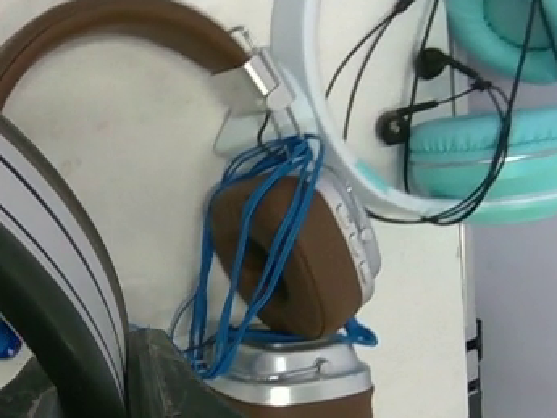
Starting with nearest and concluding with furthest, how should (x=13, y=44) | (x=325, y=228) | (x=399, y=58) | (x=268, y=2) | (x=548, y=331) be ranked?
(x=13, y=44), (x=325, y=228), (x=268, y=2), (x=399, y=58), (x=548, y=331)

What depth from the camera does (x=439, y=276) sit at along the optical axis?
44.6cm

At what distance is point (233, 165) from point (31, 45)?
0.119 m

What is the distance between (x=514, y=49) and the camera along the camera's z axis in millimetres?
411

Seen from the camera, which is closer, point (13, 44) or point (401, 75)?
point (13, 44)

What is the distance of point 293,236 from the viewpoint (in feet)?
0.922

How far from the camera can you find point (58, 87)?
28.4cm

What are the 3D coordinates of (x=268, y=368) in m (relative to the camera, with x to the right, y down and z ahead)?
(-0.005, 0.067, 0.298)

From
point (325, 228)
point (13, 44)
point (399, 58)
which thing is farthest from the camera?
point (399, 58)

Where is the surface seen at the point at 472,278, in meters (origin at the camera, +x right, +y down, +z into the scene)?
(0.122, 0.046, 0.490)

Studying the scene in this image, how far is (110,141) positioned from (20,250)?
0.221 m

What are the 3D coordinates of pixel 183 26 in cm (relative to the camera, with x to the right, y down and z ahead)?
(-3.8, -7.2, 27.9)

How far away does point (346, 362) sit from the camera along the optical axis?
12.26 inches

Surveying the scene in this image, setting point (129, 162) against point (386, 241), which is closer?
point (129, 162)

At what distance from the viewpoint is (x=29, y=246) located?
0.299 feet

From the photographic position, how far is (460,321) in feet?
1.525

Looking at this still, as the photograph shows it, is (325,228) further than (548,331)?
No

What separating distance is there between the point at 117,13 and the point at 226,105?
8.5 centimetres

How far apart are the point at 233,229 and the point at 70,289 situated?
0.215 metres

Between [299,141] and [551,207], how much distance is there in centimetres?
13.7

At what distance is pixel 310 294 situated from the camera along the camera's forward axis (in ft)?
0.951

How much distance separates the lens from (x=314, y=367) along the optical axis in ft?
0.990

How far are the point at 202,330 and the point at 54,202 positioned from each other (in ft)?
0.746
